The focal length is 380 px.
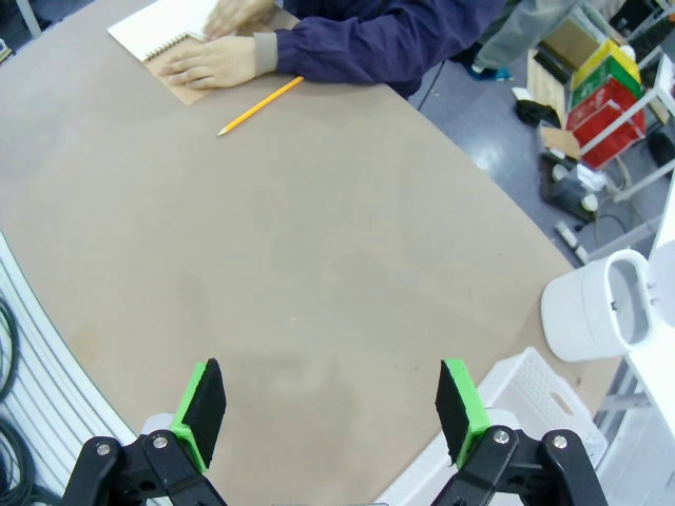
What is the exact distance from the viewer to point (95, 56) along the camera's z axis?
1.626 ft

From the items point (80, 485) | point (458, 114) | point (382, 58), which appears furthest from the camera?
point (458, 114)

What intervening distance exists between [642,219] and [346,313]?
232.3cm

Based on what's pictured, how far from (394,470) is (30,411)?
57.3cm

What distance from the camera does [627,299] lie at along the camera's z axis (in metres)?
0.457

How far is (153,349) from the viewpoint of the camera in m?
0.399

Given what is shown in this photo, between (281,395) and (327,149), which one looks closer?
(281,395)

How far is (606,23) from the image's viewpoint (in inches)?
66.54

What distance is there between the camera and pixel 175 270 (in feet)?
1.413

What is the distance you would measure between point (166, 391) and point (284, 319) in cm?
16.2

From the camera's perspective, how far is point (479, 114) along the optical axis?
1754 mm

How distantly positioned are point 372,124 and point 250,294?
30.4 centimetres

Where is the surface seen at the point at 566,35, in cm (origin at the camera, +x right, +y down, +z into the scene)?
(146.2, -145.9, 183.8)

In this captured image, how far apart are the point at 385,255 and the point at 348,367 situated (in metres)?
0.148

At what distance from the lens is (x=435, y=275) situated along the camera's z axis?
492 millimetres

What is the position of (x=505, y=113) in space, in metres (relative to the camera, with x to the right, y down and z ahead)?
(0.886, -0.794, 1.802)

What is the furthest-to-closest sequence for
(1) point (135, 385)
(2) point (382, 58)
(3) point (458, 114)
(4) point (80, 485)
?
(3) point (458, 114) > (2) point (382, 58) > (1) point (135, 385) > (4) point (80, 485)

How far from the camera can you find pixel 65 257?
0.405m

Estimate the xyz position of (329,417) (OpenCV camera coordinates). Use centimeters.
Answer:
(-1.0, 17.7, 41.5)

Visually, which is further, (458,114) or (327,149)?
(458,114)

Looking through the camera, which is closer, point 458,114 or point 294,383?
point 294,383

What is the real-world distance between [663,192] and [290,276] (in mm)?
2858

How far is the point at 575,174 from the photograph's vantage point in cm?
149.9
